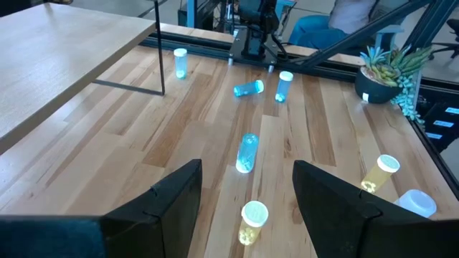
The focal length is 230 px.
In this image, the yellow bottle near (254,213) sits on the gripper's right.
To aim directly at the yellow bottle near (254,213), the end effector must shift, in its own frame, down.
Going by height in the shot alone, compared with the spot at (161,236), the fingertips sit higher.
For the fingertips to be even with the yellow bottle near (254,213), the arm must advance 10 cm.
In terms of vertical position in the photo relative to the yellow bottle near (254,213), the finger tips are further up.
